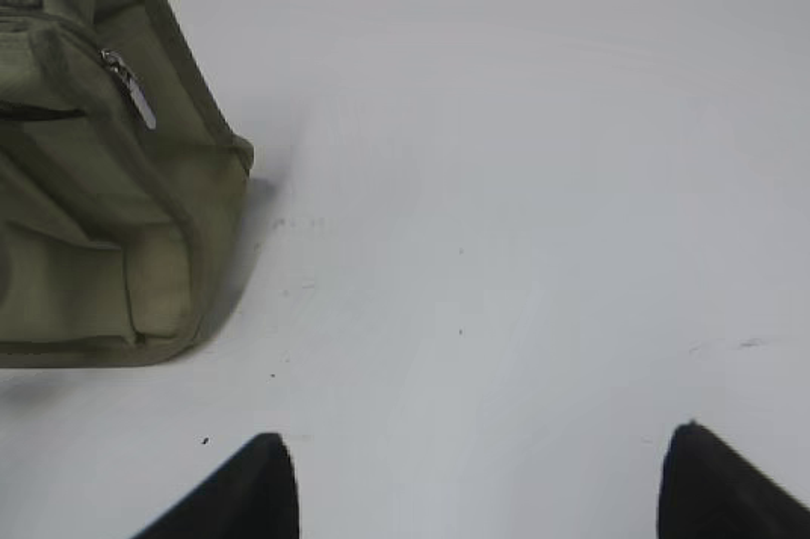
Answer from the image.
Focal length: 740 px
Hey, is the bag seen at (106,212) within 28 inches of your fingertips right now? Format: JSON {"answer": true}
